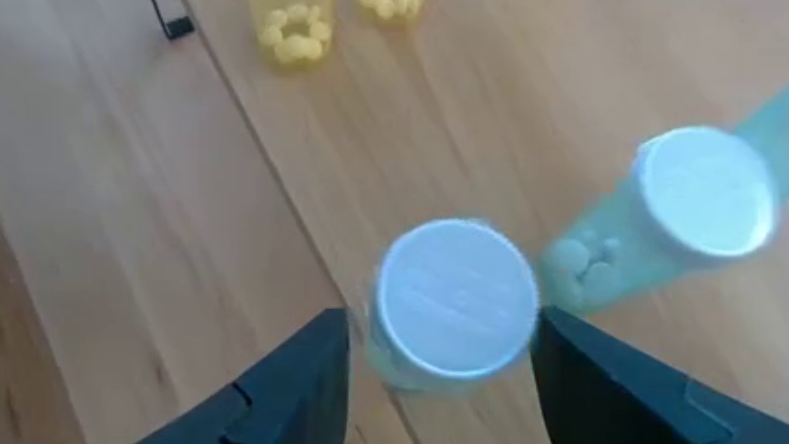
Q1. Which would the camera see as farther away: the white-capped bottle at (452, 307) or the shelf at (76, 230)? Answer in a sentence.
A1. Of the white-capped bottle at (452, 307) and the shelf at (76, 230), the one with the larger depth is the shelf.

